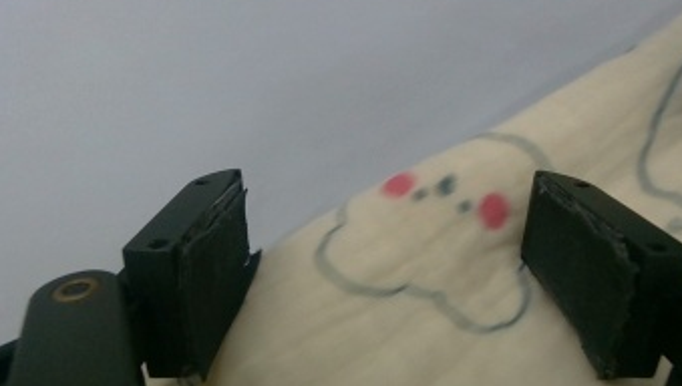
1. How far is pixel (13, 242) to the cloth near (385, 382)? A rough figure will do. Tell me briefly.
Close to 12 centimeters.
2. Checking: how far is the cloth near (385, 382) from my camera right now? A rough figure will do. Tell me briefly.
The cloth near (385, 382) sits about 8 centimeters away.
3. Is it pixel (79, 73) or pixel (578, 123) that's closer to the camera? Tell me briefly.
Pretty sure it's pixel (578, 123).
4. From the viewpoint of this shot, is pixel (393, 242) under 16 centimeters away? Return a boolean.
true
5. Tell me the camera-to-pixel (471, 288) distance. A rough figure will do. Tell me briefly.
9 centimeters from the camera.
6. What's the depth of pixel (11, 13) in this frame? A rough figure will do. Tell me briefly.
It's about 18 centimeters away.
